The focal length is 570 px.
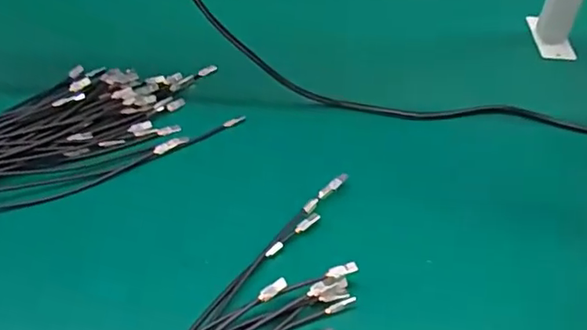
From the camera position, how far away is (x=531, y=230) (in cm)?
50.6

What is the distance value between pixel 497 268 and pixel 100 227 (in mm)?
396

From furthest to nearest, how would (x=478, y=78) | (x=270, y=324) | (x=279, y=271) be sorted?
(x=478, y=78) → (x=279, y=271) → (x=270, y=324)

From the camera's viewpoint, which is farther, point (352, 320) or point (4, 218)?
point (4, 218)

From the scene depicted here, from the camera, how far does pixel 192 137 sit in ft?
1.898

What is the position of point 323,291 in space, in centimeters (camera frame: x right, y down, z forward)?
(2.2, 9.5, 42.1)

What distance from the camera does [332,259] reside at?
1.540ft

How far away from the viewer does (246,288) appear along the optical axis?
1.447ft

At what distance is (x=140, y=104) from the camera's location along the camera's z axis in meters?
0.592

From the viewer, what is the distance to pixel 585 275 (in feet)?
1.500

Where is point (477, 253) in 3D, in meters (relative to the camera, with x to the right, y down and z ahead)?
(0.153, 0.075, 0.484)

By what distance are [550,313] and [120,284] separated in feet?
1.393

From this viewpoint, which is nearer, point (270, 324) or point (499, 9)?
point (270, 324)

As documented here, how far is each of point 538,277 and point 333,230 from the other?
16.6 cm

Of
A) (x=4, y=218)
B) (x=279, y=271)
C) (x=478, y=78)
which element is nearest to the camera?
(x=279, y=271)

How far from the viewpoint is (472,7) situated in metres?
0.804

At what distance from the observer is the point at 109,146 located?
557mm

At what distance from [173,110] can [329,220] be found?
0.224 m

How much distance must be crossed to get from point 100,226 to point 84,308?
8.7 centimetres

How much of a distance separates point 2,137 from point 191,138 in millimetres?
178

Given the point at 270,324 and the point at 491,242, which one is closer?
the point at 270,324

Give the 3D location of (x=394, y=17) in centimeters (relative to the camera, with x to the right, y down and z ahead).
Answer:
(13.8, -20.3, 80.9)

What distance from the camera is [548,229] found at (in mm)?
505
